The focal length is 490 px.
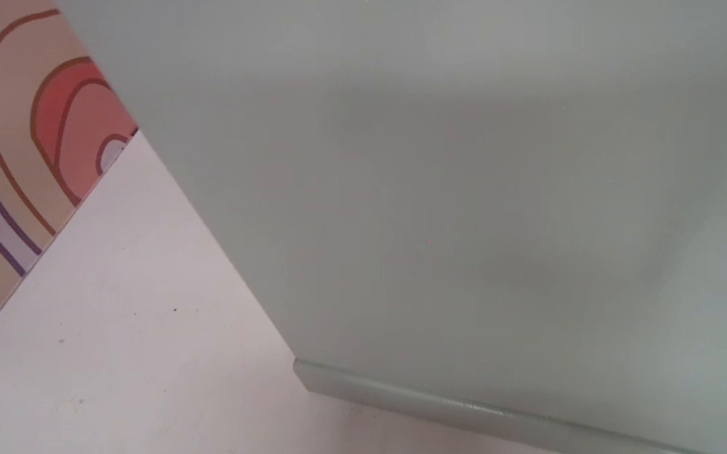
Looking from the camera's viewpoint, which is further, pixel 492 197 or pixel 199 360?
pixel 199 360

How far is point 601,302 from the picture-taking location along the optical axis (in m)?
0.09

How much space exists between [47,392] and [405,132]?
20.9 centimetres

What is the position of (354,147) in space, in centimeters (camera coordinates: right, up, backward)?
(-0.1, 1.3, -8.3)

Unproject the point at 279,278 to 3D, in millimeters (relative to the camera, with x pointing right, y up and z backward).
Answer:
(-21, -13, -130)

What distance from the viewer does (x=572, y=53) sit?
2.26 inches

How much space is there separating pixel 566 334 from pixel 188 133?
0.293 ft

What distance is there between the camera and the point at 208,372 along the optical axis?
0.20m

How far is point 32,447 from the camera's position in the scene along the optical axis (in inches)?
7.94

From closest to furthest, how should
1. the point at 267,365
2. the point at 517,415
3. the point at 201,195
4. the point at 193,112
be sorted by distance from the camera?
1. the point at 193,112
2. the point at 201,195
3. the point at 517,415
4. the point at 267,365

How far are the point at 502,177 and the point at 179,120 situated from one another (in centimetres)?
6.0

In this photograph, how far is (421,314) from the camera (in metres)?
0.12

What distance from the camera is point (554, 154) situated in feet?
0.23

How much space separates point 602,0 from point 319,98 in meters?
0.04

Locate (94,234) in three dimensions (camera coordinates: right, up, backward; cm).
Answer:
(-13.8, -0.4, -26.8)

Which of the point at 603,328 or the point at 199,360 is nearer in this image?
the point at 603,328

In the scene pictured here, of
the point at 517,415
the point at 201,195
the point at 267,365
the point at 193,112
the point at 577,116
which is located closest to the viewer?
the point at 577,116

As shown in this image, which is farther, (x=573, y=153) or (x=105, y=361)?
(x=105, y=361)

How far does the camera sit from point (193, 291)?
23.0 centimetres

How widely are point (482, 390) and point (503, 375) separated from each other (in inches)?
0.59

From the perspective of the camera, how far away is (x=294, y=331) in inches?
6.09

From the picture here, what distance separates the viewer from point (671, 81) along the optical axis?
5.6 centimetres

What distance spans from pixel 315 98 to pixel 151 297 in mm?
185
